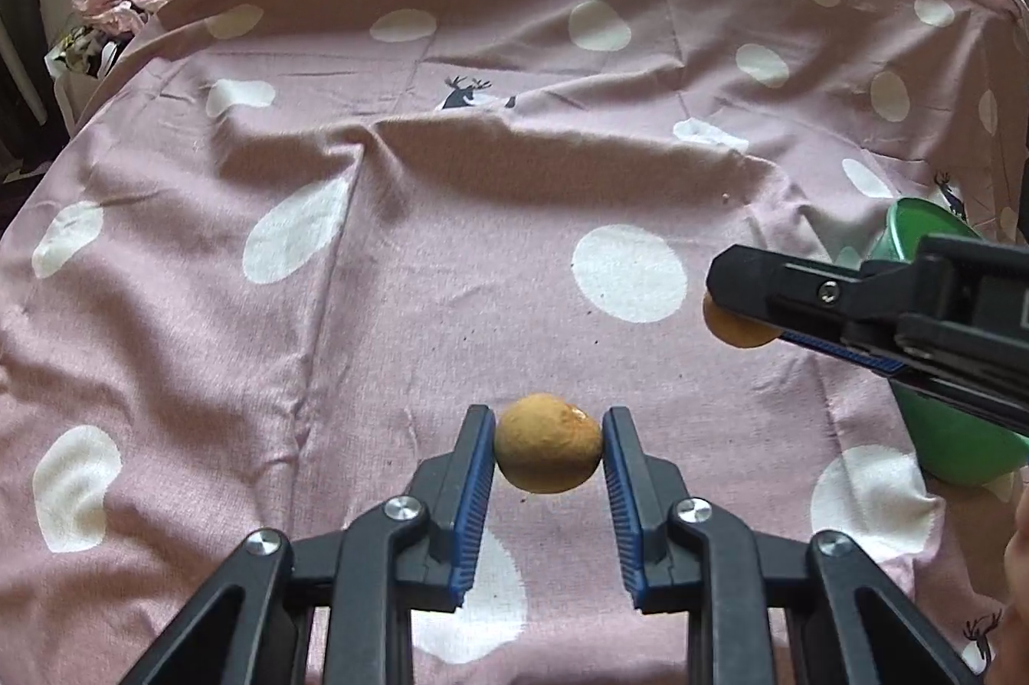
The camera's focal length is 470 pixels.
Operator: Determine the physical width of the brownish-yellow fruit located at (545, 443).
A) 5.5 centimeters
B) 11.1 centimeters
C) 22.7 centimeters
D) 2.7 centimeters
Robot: D) 2.7 centimeters
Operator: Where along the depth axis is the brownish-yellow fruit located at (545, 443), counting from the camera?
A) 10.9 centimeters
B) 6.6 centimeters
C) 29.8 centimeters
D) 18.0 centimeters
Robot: A) 10.9 centimeters
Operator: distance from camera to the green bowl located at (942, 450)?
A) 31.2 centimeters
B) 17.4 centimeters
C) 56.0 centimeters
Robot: B) 17.4 centimeters
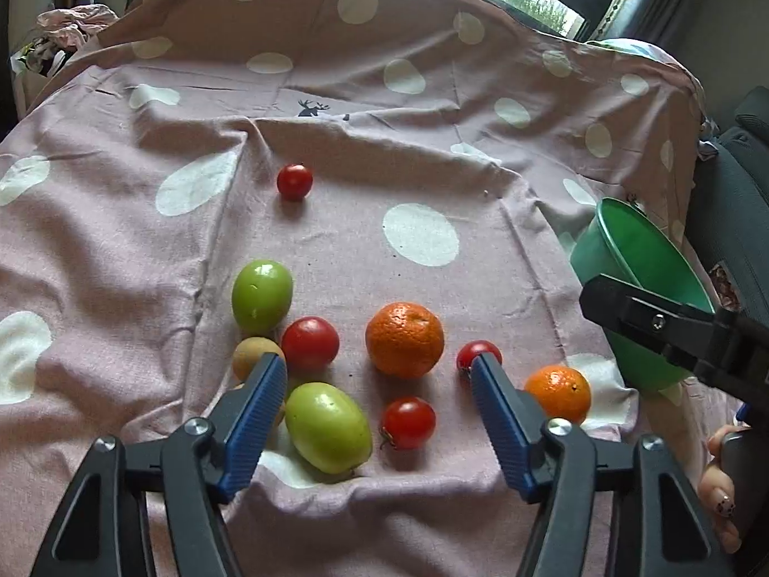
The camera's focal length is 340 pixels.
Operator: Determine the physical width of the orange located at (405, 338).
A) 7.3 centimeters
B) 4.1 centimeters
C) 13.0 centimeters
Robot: B) 4.1 centimeters
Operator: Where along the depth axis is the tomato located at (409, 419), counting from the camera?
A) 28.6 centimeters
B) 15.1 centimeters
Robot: B) 15.1 centimeters
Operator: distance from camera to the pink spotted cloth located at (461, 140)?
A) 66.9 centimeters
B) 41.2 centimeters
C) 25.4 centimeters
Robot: B) 41.2 centimeters
